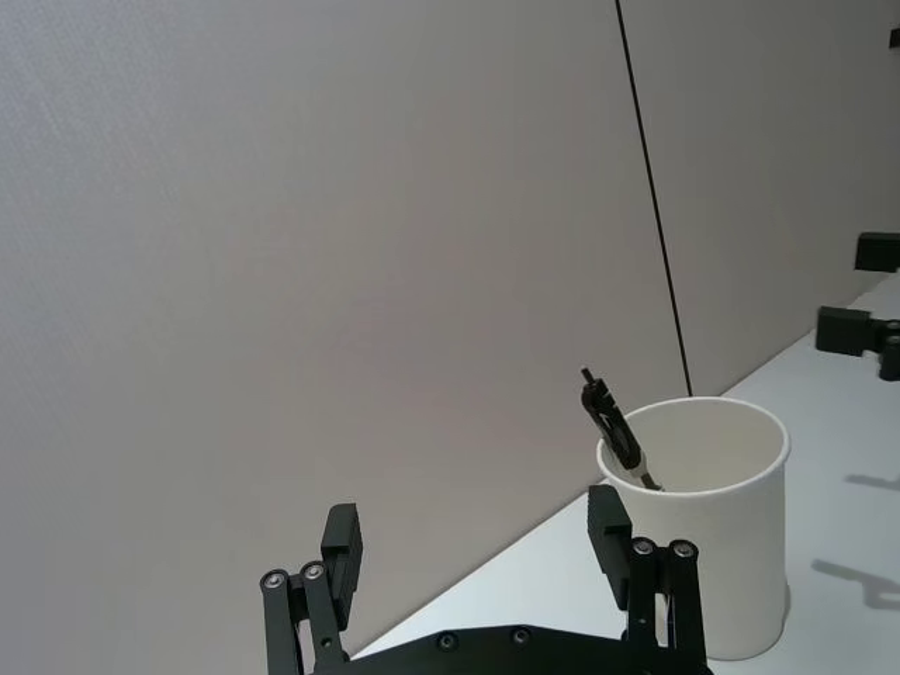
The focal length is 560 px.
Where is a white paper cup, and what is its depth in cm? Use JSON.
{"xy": [717, 450], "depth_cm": 30.2}
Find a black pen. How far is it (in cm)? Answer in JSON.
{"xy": [598, 401], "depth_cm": 28.9}
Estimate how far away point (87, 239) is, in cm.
25.7
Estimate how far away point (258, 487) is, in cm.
30.8
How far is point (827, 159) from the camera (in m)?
0.547
